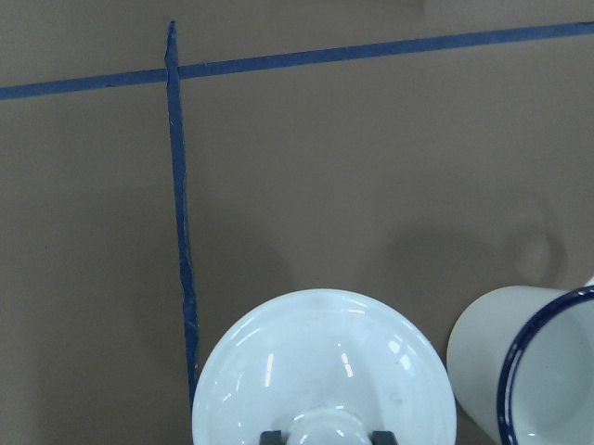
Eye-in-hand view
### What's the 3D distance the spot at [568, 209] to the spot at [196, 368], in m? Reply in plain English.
The estimated distance from the spot at [196, 368] to the spot at [568, 209] is 0.262 m.

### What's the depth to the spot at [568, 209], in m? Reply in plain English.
From the lens, the spot at [568, 209] is about 0.279 m away.

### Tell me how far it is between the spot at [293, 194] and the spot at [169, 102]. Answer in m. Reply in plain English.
Between the spot at [293, 194] and the spot at [169, 102], the distance is 0.105 m.

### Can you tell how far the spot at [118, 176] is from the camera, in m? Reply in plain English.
From the viewpoint of this photo, the spot at [118, 176] is 0.288 m away.

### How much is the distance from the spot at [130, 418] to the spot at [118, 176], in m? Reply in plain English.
Between the spot at [130, 418] and the spot at [118, 176], the distance is 0.157 m.

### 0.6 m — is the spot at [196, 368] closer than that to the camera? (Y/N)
Y

